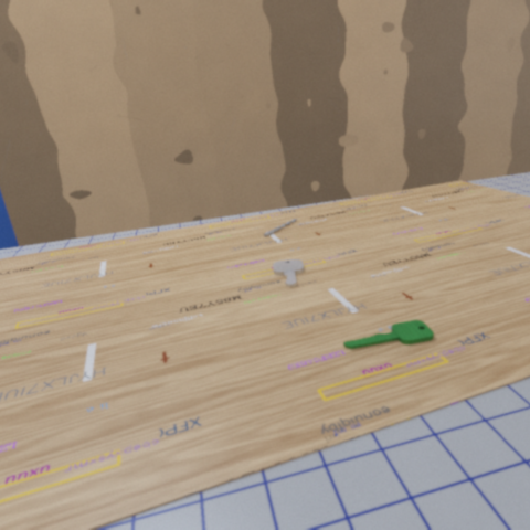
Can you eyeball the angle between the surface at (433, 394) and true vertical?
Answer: Around 90 degrees.
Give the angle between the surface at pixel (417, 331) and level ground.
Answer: Around 2 degrees.
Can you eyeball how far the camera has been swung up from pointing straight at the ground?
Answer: Around 69 degrees.
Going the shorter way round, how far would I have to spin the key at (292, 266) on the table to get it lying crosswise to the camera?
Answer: Around 89 degrees.
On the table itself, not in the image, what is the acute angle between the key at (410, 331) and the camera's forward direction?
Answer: Around 84 degrees.
